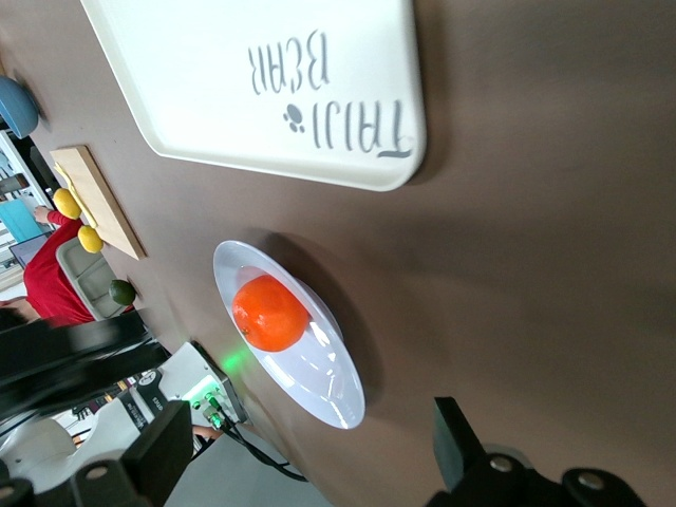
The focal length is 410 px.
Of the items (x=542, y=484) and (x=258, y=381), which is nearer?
(x=542, y=484)

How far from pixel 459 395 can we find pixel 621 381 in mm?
120

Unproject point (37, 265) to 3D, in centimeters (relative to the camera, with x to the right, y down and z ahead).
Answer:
(-130.6, 4.6, 174.5)

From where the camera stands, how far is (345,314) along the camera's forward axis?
1.182ft

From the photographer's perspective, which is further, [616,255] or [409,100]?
[409,100]

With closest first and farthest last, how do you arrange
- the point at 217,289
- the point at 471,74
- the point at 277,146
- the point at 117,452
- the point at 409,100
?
1. the point at 471,74
2. the point at 409,100
3. the point at 277,146
4. the point at 217,289
5. the point at 117,452

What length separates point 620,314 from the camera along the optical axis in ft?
0.593

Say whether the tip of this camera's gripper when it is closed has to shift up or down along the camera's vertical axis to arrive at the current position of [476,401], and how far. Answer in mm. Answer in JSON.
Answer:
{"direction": "down", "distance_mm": 44}

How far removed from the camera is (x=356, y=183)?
0.805 feet

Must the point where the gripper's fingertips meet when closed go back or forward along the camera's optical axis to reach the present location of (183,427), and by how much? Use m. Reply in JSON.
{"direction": "back", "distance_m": 0.024}

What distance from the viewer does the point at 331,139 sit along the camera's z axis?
0.256 m

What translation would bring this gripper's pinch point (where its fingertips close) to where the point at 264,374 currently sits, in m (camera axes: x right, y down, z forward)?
(-0.110, 0.130, 0.486)

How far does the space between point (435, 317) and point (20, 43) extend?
0.863m

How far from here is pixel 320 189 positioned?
295mm

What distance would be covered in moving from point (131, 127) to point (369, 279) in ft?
1.301

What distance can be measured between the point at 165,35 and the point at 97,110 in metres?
0.318

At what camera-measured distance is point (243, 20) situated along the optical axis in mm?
258

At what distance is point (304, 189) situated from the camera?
1.015ft

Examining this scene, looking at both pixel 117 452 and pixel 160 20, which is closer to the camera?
pixel 160 20

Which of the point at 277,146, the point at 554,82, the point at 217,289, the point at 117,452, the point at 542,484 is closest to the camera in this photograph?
the point at 542,484

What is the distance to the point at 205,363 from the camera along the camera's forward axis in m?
0.885

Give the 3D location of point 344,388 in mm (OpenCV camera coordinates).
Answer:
(4, 123, 379)

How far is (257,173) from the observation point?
34.7 cm

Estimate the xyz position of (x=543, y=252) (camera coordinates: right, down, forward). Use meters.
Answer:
(0.096, -0.001, 0.193)

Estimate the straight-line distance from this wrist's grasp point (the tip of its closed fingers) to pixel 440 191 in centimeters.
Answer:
12.6

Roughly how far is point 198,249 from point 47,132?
679 mm

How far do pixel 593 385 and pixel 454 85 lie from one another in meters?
0.167
